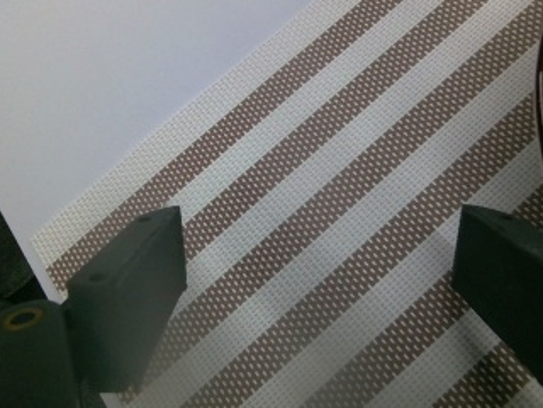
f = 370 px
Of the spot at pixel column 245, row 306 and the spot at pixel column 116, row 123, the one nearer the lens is the spot at pixel column 245, row 306.
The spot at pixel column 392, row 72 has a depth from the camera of 12.9 cm.
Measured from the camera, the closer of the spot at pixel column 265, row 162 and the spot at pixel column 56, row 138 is the spot at pixel column 265, row 162.
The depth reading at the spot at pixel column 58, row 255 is 13.7 cm.
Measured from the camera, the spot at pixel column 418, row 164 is 11.9 cm away.
